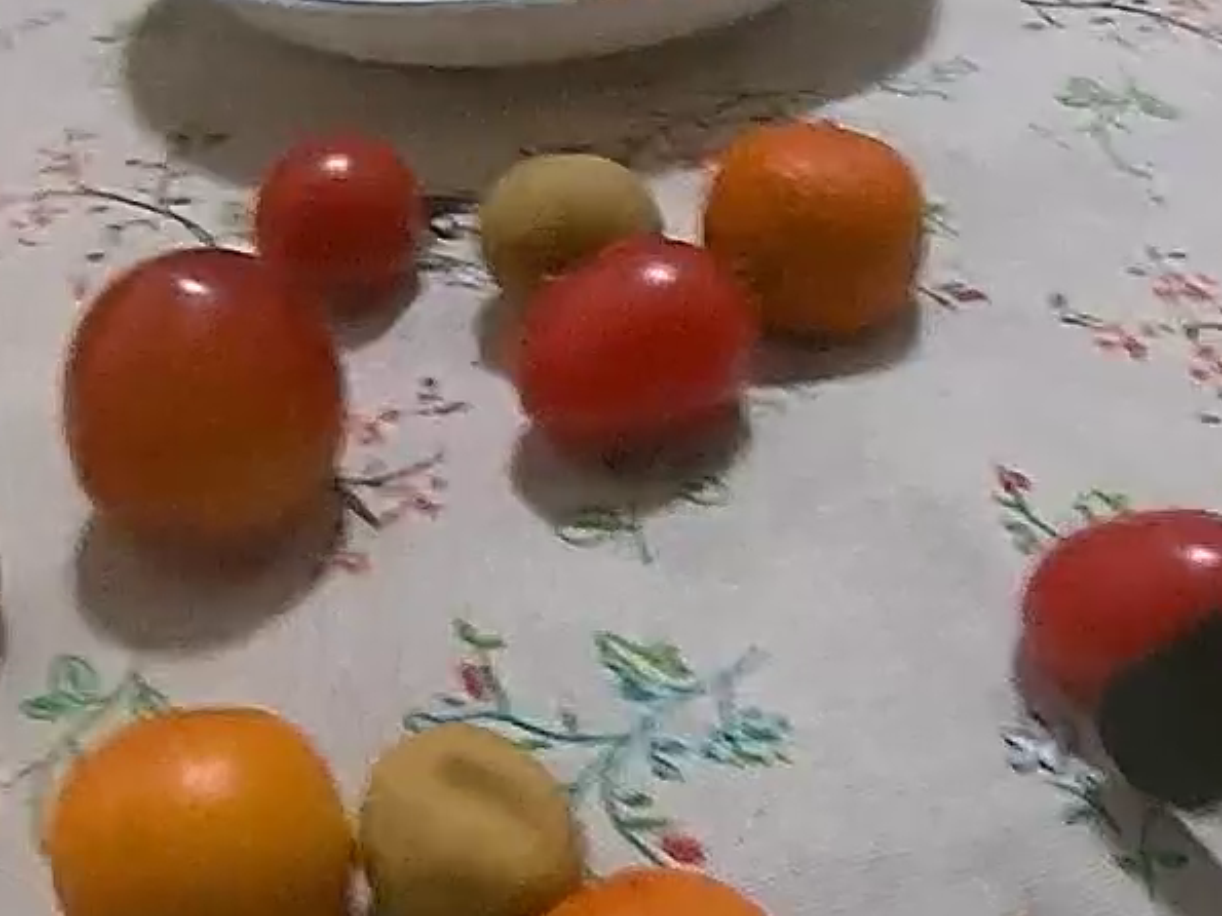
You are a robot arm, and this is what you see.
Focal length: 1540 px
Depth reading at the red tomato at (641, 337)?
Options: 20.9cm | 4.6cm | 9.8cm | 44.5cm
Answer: 20.9cm
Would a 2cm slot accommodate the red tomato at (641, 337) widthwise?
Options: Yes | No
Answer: No
